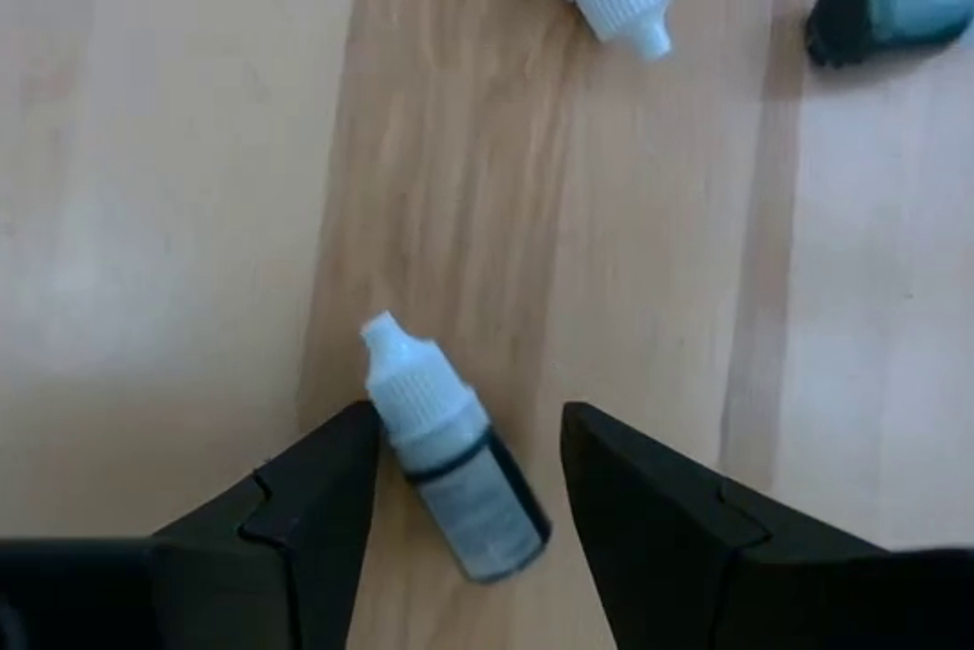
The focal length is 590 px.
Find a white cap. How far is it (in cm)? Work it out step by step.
Position in the image: (421, 396)
Endpoints: (373, 320), (439, 428)
Apparent span = √((439 − 373)² + (428 − 320)²) = 127 px
Actual span ≈ 1.8 cm
Depth = focal length × actual span ÷ apparent span = 590 × 1.8 ÷ 127 = 8.4 cm
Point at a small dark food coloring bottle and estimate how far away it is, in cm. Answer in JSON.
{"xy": [854, 27], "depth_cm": 10.2}
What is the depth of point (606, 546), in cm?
8.5
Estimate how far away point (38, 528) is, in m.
0.084
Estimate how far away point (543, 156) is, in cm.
9.6
